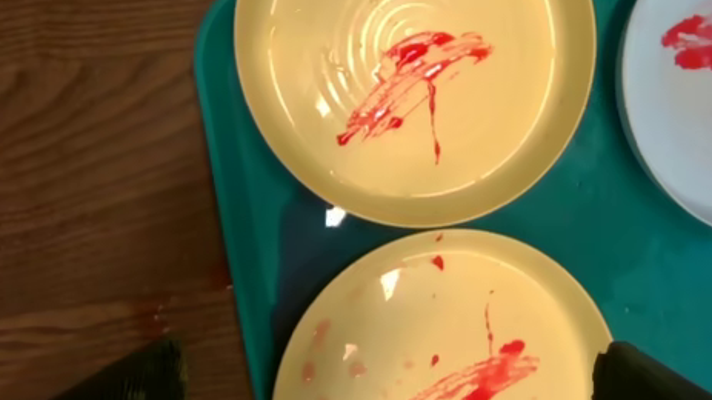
The distance between the lens and the plates near (331,2) is 25.2 cm.
From the lens, the tray near (698,296) is about 29.3 cm away.
In camera coordinates, point (392,8) has a depth of 25.8 cm.
Seen from the camera, point (220,316) lies at a depth of 27.1 cm.
The estimated depth of point (96,85) from the camera is 26.3 cm.
Seen from the camera, point (76,394) lies at a depth of 7.3 cm.
The z-distance from the camera to point (357,163) is 26.4 cm.
